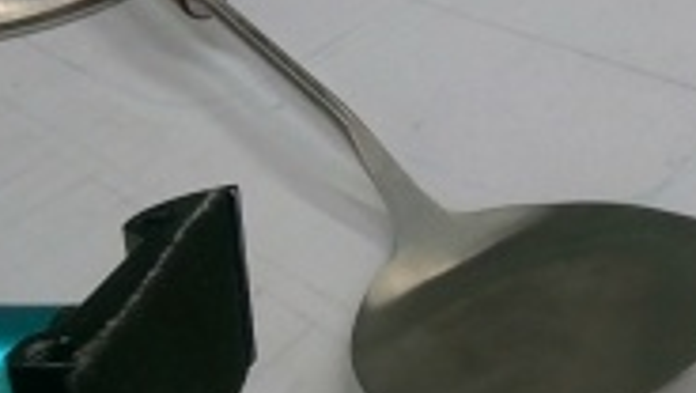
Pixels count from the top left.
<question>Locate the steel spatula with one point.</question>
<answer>[554, 319]</answer>
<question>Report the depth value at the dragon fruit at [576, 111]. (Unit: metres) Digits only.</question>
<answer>Not in this picture</answer>
